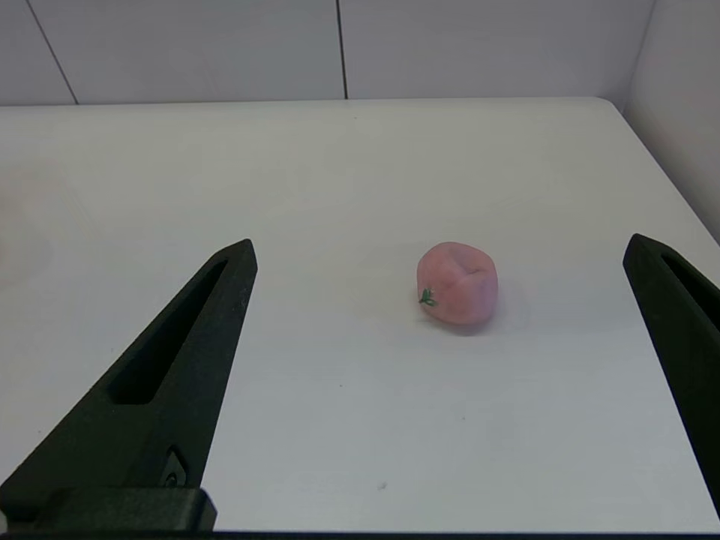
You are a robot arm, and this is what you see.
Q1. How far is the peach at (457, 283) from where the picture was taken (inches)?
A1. Roughly 13.9 in

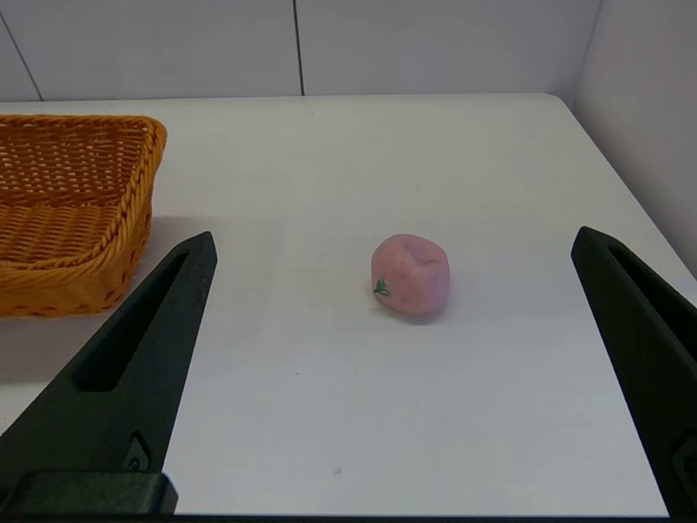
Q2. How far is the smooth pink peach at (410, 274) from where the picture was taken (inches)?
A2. Roughly 14.1 in

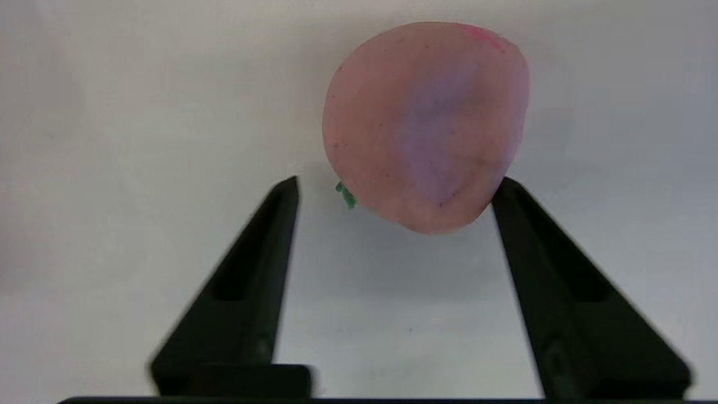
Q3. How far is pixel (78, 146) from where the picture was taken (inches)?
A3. Roughly 6.3 in

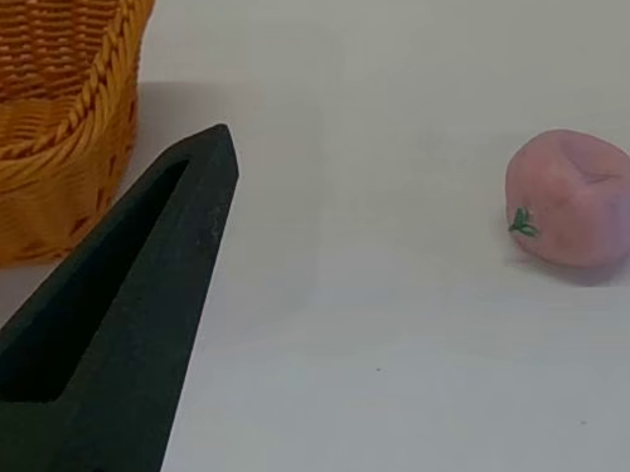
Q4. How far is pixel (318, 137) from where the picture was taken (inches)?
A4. Roughly 17.5 in

